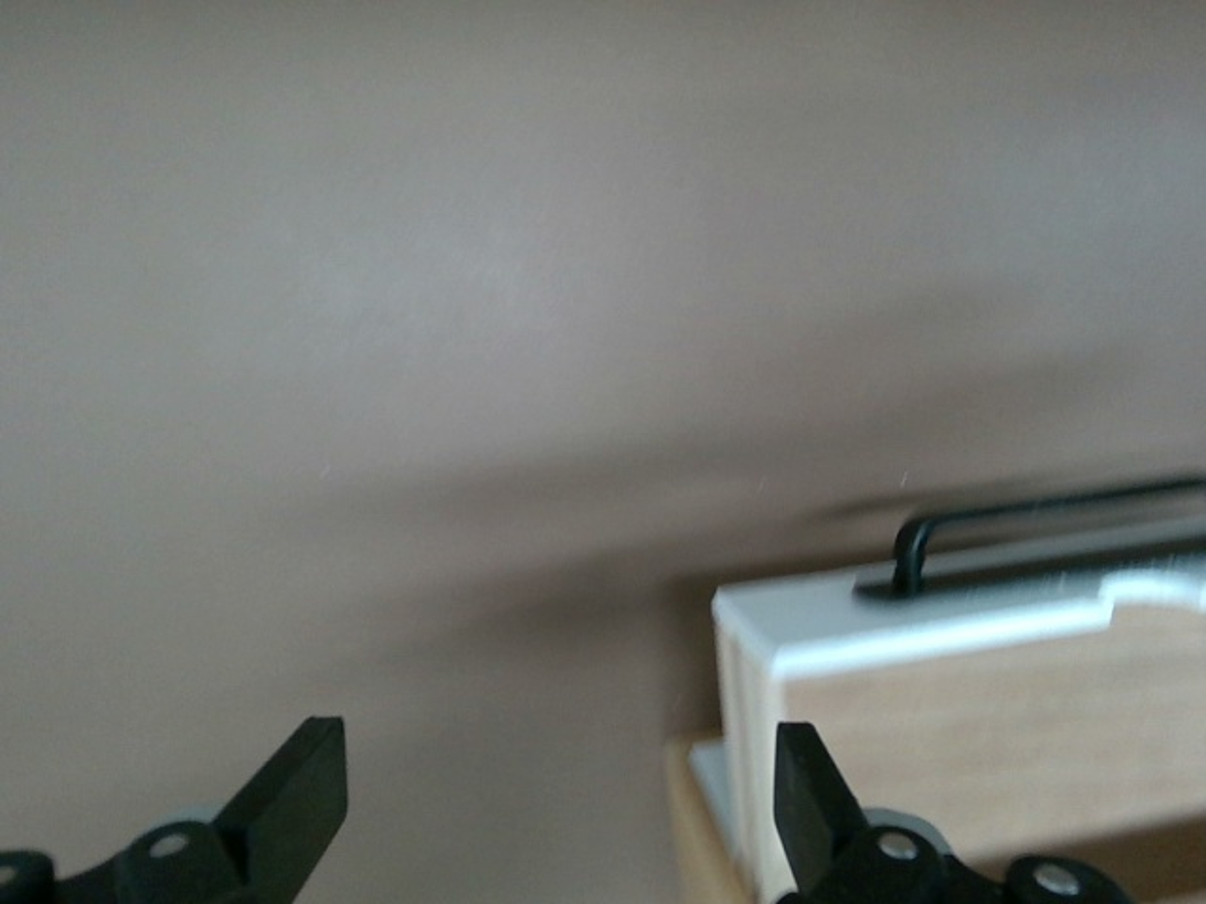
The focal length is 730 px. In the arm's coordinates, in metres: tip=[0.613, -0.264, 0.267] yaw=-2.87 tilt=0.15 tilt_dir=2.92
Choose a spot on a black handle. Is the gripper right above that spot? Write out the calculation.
Black handle: pixel (918, 528)
Spot straight below the gripper: (528, 491)
Gap right in the image ≈ 0.168 m
Gap up in the image ≈ 0.004 m
Image right, in the arm's axes = (cos(yaw), sin(yaw)) = (cos(-2.87), sin(-2.87)) = (-0.963, -0.268)
Image up, in the arm's axes = (-sin(yaw), cos(yaw)) = (0.268, -0.963)
Move = gap right * image right + gap up * image up = 0.168 * (-0.963, -0.268) + 0.004 * (0.268, -0.963) = (-0.161, -0.049) m
Target = tip + move = (0.613, -0.264) + (-0.161, -0.049) = (0.452, -0.313) m
Length of the move = sqrt((-0.161)^2 + (-0.049)^2) = 0.168 m
Lined up (within 0.02 m)? 0.168 >= 0.02, so no
